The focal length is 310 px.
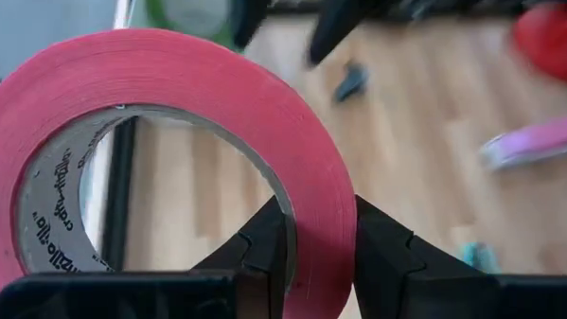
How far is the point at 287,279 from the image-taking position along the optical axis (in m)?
0.09

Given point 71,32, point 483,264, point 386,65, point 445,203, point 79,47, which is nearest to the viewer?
point 79,47

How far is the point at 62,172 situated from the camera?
0.11 metres

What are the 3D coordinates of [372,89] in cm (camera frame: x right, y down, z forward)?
(13.3, -10.5, 45.6)

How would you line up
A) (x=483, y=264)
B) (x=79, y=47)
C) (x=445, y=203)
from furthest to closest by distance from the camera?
(x=445, y=203)
(x=483, y=264)
(x=79, y=47)

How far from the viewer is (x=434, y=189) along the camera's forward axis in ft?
1.27

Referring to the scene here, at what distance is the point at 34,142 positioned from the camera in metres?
0.09

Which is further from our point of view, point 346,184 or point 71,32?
point 71,32

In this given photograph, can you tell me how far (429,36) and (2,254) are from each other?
597 mm

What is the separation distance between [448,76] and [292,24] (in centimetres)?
26.7

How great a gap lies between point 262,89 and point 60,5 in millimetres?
2120

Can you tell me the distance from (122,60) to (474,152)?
0.46 m

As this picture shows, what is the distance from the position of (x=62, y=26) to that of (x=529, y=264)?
2.04 m

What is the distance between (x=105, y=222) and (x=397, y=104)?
1.318ft

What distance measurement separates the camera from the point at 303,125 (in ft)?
0.27

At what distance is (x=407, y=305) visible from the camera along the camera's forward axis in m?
0.06

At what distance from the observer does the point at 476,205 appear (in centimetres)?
38.2

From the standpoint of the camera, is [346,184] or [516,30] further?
[516,30]

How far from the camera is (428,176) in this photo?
15.58 inches

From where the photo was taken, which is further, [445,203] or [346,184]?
[445,203]

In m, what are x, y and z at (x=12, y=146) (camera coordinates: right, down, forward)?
(-0.079, -0.004, 0.091)

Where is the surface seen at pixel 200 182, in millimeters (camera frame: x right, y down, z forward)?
(-98, 27, 366)

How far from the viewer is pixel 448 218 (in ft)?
1.22
